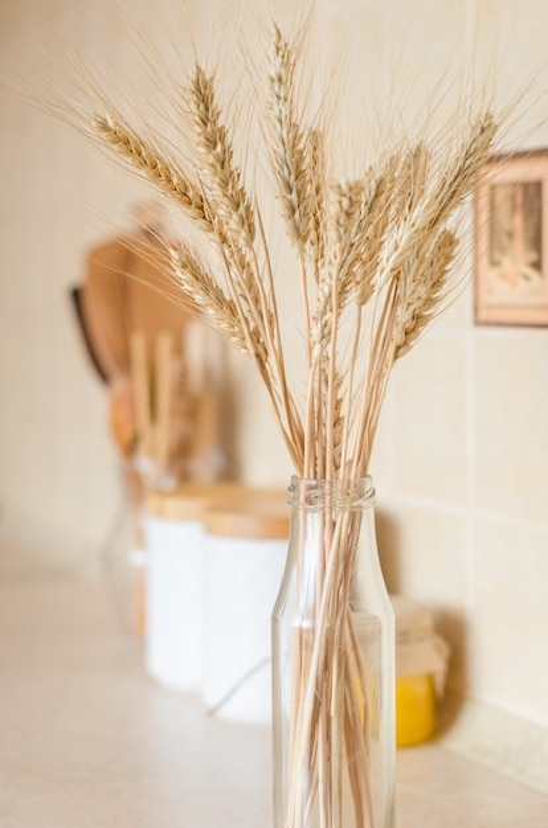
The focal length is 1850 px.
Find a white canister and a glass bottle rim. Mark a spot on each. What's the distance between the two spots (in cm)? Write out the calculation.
White canister: at (242, 602), depth ≈ 115.1 cm
Glass bottle rim: at (331, 492), depth ≈ 89.6 cm
Difference in the image plane ≈ 9.2 cm
Depth difference = 115.1 − 89.6 = 25.5 cm
Straight-line distance = √(difference in the image plane² + depth difference²) = √(9.2² + 25.5²) = 27.1 cm
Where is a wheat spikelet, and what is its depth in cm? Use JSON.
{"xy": [289, 142], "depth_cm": 86.7}
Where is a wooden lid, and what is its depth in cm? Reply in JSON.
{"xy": [188, 500], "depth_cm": 123.0}
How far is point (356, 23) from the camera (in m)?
1.170
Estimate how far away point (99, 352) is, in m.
1.401
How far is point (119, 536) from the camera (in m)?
1.562
